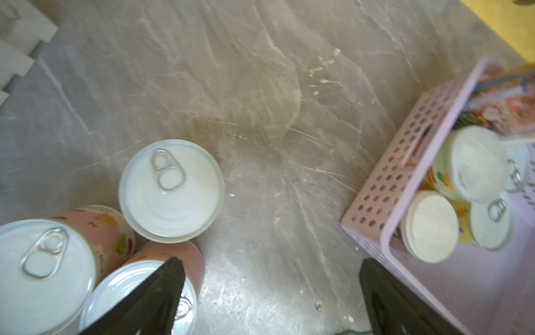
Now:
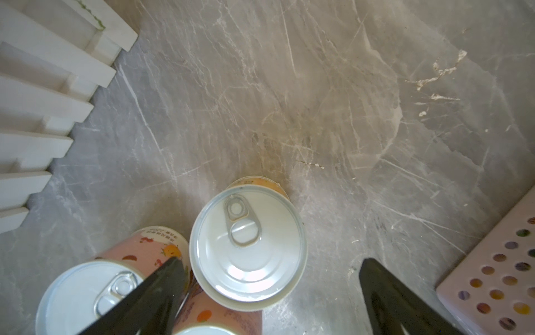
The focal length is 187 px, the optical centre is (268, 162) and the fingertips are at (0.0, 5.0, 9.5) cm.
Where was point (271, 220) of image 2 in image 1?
[193, 167]
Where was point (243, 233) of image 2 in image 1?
[169, 181]
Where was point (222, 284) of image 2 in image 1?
[153, 225]
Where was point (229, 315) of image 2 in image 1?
[163, 255]
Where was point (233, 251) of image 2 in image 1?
[161, 196]
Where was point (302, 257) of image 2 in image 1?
[221, 195]
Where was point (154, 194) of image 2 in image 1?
[86, 175]
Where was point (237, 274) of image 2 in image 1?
[166, 215]
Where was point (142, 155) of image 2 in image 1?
[70, 140]
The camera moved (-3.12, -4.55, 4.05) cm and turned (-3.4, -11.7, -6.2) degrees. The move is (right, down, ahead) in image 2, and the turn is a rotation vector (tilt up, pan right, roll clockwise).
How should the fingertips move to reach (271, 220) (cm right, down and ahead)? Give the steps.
Same point in image 1: (193, 167)
Lens distortion: small
Corrected for the turn = (193, 167) rotated by (3.4, 11.7, 6.2) degrees = (235, 150)
Shift in y = 150 - 220 = -70 px
Pixels from centre = 150 - 162 = -12 px
Depth = (focal length * move down - pixels from centre * move ahead) / shift = (187 * (-4.55) - (-12) * 4.05) / (-70) = (-850.85 - (-48.6)) / (-70) = -802.25 / (-70) = 11.5 cm
Right of the camera ~ 0.2 cm
Down from the camera ~ 3.3 cm
From the fingertips = (right, down, depth) - fingertips = (0.2, 3.3, 11.5) - (0.0, 5.0, 9.5) = (0.2, -1.7, 2.0) cm
Is that point where the fingertips would close? no
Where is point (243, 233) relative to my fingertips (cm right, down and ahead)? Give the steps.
Same point in image 1: (169, 181)
Lens distortion: small
Corrected for the turn = (169, 181) rotated by (3.4, 11.7, 6.2) degrees = (213, 161)
Shift in y = 161 - 233 = -72 px
Pixels from centre = 161 - 162 = -1 px
Depth = (focal length * move down - pixels from centre * move ahead) / shift = (187 * (-4.55) - (-1) * 4.05) / (-72) = (-850.85 - (-4.05)) / (-72) = -846.8 / (-72) = 11.8 cm
Right of the camera ~ -1.6 cm
Down from the camera ~ 4.2 cm
From the fingertips = (right, down, depth) - fingertips = (-1.6, 4.2, 11.8) - (0.0, 5.0, 9.5) = (-1.6, -0.8, 2.3) cm
Is that point where the fingertips would close? no
